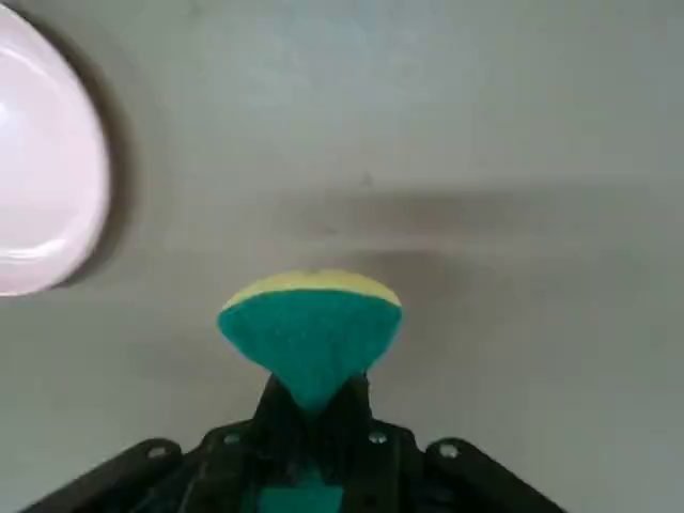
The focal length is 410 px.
Comparing how far the point at 338,348 and the point at 431,68 are from the camera, the nearer is the point at 338,348.
Comparing how far the point at 66,317 and the point at 412,273 are from the camera, the nearer is the point at 412,273.
Comparing how far the point at 465,68 and the point at 618,355 are from the camera, the nearer is the point at 465,68.
Along the camera's viewing axis, the point at 102,77 is 10.5 inches out.
Between the point at 618,355 and the point at 431,68, the distance is 9.0 inches.
Straight-line distance, the point at 338,348 to the point at 102,77: 10.0 inches.
